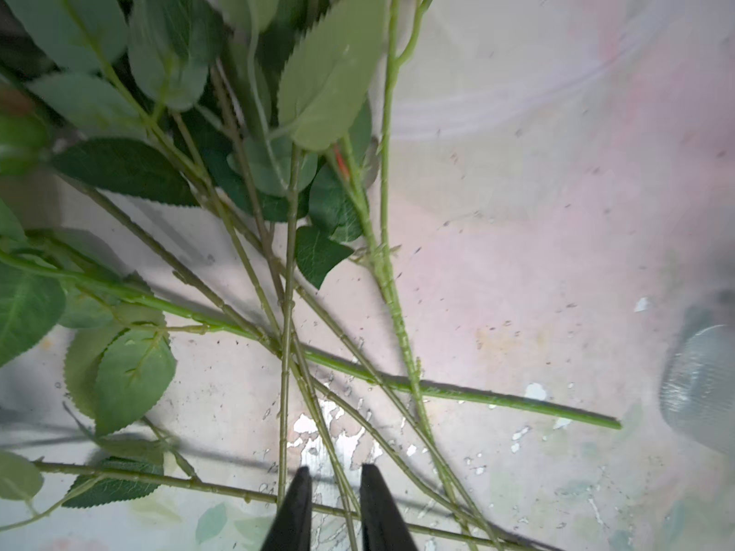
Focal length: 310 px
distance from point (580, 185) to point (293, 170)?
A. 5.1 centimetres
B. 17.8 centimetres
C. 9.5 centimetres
B.
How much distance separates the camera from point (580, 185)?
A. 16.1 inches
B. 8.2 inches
B.
